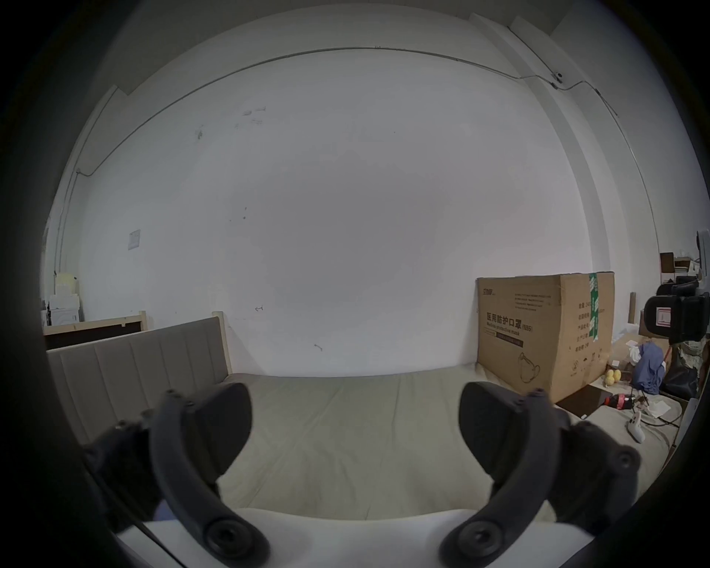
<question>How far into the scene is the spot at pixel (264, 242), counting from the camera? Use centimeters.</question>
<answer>112.5 cm</answer>
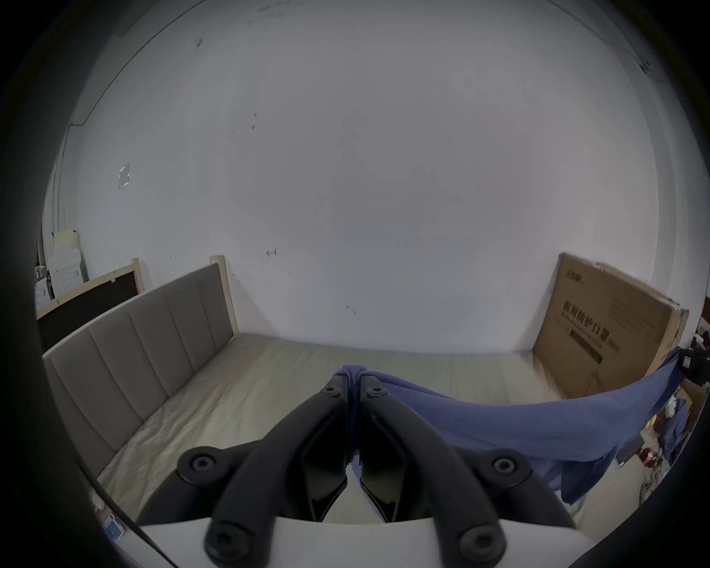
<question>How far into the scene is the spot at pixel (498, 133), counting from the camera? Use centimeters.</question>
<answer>54.7 cm</answer>
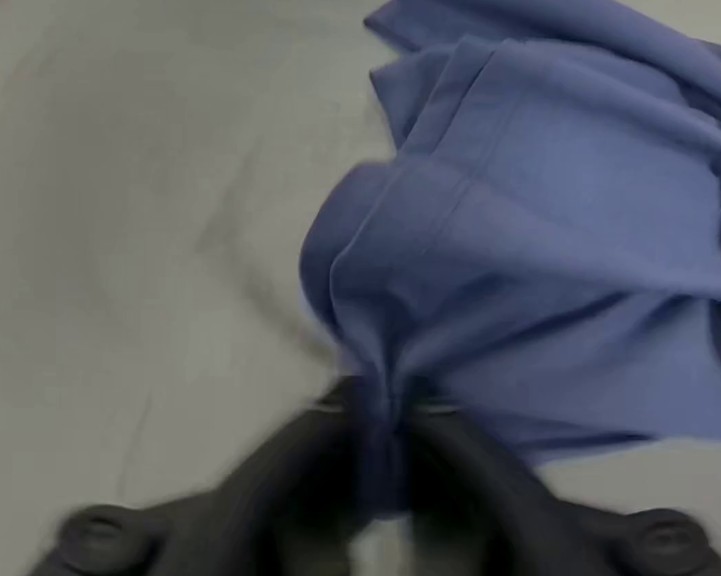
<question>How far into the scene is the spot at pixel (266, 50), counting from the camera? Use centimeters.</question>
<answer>17.4 cm</answer>
